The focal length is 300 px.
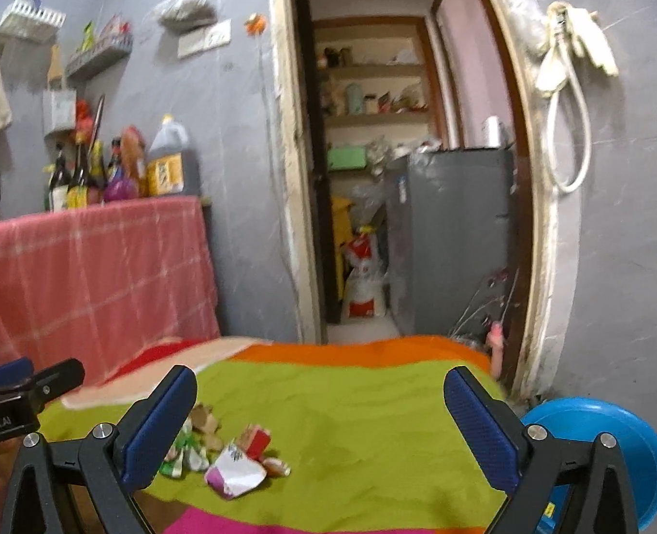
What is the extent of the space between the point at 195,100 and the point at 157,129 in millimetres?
148

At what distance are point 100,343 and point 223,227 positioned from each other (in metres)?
0.476

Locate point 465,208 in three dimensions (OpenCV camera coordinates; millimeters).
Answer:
(529, -231, 1046)

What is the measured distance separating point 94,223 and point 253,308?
0.516 meters

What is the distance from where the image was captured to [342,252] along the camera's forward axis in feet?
5.572

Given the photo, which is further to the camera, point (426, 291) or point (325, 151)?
point (325, 151)

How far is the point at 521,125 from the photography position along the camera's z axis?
0.690m

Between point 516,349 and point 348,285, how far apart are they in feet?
3.387

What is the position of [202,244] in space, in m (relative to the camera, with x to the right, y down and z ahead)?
(-0.303, -0.057, 0.668)

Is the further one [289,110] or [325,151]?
[325,151]

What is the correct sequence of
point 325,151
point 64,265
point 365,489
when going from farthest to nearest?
point 325,151 > point 64,265 > point 365,489

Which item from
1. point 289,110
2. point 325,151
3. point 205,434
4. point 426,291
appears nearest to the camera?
point 205,434

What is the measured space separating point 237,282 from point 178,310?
24.2 cm

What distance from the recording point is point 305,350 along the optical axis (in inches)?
15.23

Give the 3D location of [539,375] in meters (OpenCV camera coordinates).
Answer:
(0.725, 0.355, 0.770)

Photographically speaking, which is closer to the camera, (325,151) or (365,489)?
(365,489)

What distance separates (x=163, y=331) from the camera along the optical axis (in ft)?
1.625

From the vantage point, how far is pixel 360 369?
32.6cm

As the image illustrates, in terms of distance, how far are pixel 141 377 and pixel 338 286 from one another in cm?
142.7

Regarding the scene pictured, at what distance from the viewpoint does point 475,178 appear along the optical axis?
1018 millimetres

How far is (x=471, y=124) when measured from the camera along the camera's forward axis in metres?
1.447

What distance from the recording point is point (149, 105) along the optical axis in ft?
2.247

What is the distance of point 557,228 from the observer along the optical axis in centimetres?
66.7
